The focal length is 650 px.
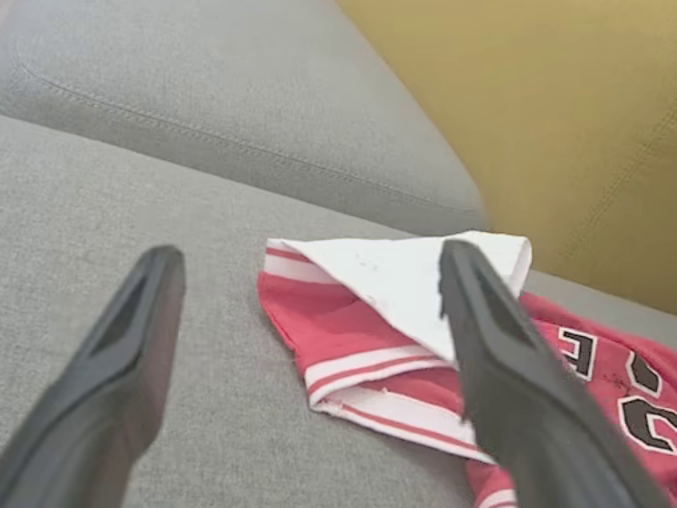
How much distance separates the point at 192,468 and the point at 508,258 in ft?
0.728

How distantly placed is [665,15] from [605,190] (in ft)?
0.631

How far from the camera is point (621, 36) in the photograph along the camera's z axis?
0.712m

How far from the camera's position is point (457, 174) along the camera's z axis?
0.769 metres

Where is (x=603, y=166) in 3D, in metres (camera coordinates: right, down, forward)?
(0.283, -0.095, 0.704)

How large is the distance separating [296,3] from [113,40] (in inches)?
19.35

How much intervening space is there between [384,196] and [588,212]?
23.0cm

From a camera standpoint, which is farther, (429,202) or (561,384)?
(429,202)

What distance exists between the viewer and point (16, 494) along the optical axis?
0.064m

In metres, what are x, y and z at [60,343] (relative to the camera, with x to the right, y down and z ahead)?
(-0.110, 0.036, 0.257)

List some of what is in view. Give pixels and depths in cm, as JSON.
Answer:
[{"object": "grey seat", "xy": [200, 31], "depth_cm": 70.2}, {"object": "yellow backrest", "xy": [585, 58], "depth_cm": 74.9}]

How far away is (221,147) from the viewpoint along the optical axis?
23.54 inches

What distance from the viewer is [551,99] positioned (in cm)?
78.3

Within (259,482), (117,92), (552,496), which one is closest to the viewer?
(552,496)

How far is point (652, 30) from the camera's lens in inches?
26.83

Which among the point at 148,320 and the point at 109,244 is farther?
the point at 109,244

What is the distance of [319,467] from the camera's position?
0.265m

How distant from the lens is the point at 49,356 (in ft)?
0.819
